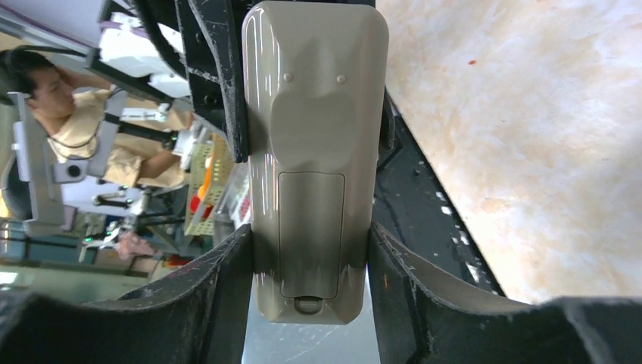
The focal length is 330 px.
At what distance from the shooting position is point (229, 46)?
0.122 metres

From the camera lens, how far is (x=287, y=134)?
0.370 feet

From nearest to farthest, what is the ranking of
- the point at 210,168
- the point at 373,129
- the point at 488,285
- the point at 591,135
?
the point at 373,129 → the point at 591,135 → the point at 488,285 → the point at 210,168

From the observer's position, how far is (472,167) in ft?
0.980

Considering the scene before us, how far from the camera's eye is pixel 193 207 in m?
0.839

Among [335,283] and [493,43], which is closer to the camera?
[335,283]

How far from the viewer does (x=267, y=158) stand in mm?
117

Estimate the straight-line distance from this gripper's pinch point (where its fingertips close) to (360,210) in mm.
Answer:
32

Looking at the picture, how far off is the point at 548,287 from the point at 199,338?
0.242 m

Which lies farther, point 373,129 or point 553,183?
point 553,183

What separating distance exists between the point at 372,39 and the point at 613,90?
21.7 centimetres

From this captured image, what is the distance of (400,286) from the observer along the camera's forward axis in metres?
0.092

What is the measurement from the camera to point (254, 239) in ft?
0.439

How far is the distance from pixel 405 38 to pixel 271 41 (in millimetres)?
373

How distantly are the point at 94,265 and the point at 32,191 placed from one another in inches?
151.08

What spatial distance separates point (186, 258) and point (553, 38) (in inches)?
142.35

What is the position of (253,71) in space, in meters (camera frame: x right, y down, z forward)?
(-0.023, -0.038, 0.110)

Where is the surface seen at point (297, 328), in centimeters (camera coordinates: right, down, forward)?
(-3.4, 20.4, 46.1)

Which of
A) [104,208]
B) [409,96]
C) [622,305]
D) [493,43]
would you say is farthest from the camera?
[104,208]

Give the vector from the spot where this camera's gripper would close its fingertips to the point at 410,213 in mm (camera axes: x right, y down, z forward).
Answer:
(97, 10, 193)

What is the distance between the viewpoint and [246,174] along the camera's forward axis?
682mm

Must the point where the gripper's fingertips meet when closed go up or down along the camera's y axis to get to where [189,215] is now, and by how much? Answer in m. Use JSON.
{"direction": "down", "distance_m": 0.060}

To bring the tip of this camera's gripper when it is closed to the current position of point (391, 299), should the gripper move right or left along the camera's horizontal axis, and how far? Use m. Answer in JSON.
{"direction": "right", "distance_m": 0.026}

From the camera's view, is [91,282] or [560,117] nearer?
[560,117]

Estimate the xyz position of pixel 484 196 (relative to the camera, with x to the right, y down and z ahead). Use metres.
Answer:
(0.141, 0.011, 0.282)

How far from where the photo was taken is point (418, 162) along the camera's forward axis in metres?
0.354

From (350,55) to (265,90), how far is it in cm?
3.0
